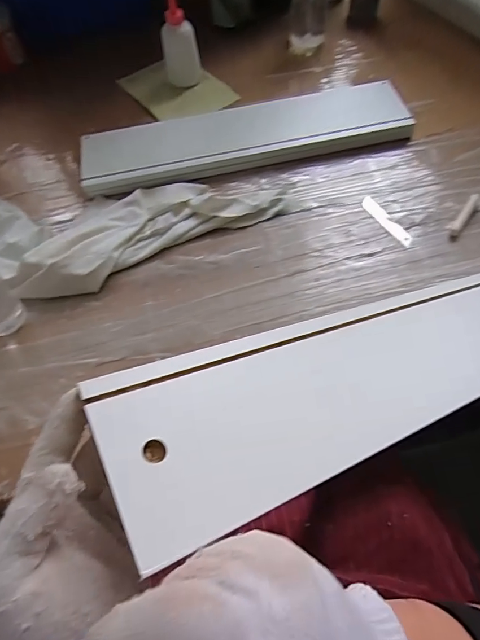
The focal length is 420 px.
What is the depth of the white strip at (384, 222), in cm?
58.7
